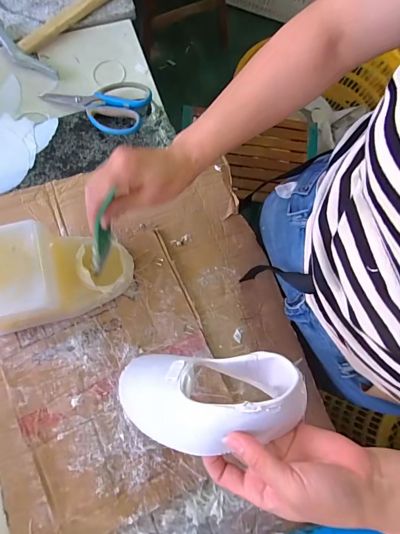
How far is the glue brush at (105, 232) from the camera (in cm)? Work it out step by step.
Opposite edges: (105, 197), (99, 274)
True size parallel to the image plane ≈ 8.8 cm
Size in the image = √((105 − 99)² + (274 − 197)²) = 77 px
Focal length ≈ 350 px
Distance = focal length × true size ÷ size in the image = 350 × 8.8 ÷ 77 = 40.0 cm
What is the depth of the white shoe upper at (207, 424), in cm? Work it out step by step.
Opposite edges: (121, 405), (307, 401)
True size parallel to the image plane ≈ 17.2 cm
Size in the image = √((307 − 121)² + (405 − 401)²) = 186 px
Distance = focal length × true size ÷ size in the image = 350 × 17.2 ÷ 186 = 32.4 cm
